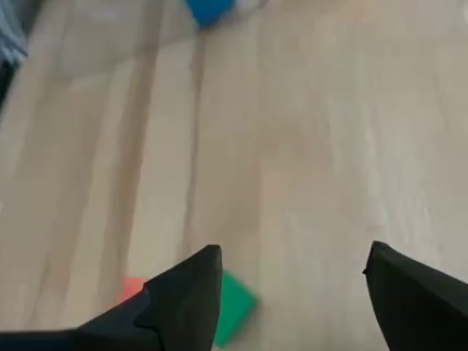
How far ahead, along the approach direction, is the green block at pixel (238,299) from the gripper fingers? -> 52 millimeters.
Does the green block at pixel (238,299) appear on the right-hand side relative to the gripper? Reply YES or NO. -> NO.
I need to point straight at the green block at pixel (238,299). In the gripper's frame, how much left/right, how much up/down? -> Left: 24 millimeters, down: 55 millimeters.
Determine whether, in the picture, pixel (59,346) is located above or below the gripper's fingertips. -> Below.
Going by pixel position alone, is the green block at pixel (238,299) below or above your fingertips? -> Below.
